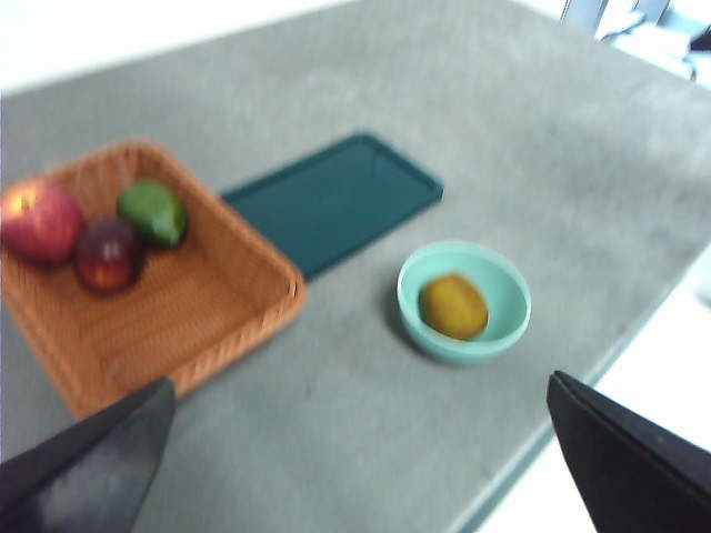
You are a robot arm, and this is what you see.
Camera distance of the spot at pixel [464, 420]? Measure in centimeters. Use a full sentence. From the lens, the spot at pixel [464, 420] is about 43.2 centimeters away.
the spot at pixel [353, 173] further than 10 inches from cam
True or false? true
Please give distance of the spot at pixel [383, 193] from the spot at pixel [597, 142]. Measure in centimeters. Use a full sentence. The distance separating the spot at pixel [383, 193] and the spot at pixel [597, 142] is roughly 35.0 centimeters.
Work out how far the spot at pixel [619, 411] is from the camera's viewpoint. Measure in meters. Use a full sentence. From the lens, the spot at pixel [619, 411] is about 0.099 meters away.
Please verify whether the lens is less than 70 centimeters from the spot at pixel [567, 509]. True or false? true
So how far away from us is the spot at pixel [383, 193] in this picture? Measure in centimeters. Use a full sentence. In camera coordinates, the spot at pixel [383, 193] has a depth of 62.0 centimeters.
